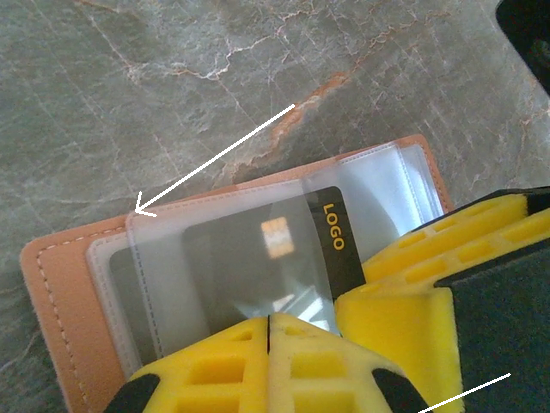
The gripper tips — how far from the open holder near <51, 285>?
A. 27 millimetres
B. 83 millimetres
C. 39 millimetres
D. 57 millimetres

D

